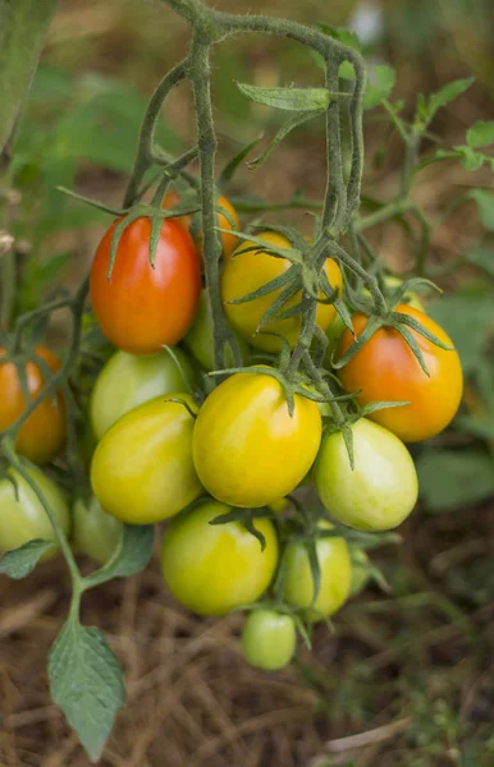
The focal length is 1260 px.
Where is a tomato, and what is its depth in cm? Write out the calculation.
Position in the image: (254, 441)
Opposite edges: (224, 503), (280, 385)
Apparent span = √((280 − 224)² + (503 − 385)²) = 131 px
True span ≈ 5.4 cm
Distance from the camera = focal length × true span ÷ apparent span = 1260 × 5.4 ÷ 131 = 51.9 cm
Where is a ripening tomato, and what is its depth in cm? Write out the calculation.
Position in the image: (146, 288)
Opposite edges: (135, 353), (164, 221)
Apparent span = √((164 − 135)² + (353 − 221)²) = 135 px
True span ≈ 6.0 cm
Distance from the camera = focal length × true span ÷ apparent span = 1260 × 6.0 ÷ 135 = 56.0 cm
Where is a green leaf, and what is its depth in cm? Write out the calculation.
Position in the image: (86, 684)
Opposite edges: (73, 620), (97, 759)
Apparent span = √((97 − 73)² + (759 − 620)²) = 141 px
True span ≈ 6.4 cm
Distance from the camera = focal length × true span ÷ apparent span = 1260 × 6.4 ÷ 141 = 57.2 cm
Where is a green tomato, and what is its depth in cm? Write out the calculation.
Position in the image: (216, 560)
Opposite edges: (163, 550), (274, 570)
Apparent span = √((274 − 163)² + (570 − 550)²) = 113 px
True span ≈ 5.3 cm
Distance from the camera = focal length × true span ÷ apparent span = 1260 × 5.3 ÷ 113 = 59.1 cm
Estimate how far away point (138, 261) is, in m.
0.556
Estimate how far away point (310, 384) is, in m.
0.527
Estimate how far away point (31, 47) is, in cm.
54.3
